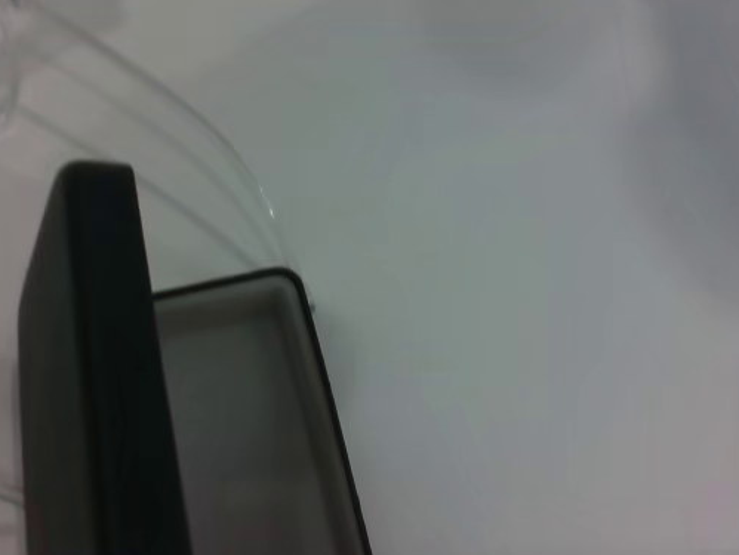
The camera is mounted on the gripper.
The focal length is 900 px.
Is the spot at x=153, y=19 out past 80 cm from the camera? nope
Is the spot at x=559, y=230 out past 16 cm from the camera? yep
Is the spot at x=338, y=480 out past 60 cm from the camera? nope
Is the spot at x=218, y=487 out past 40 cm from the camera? nope
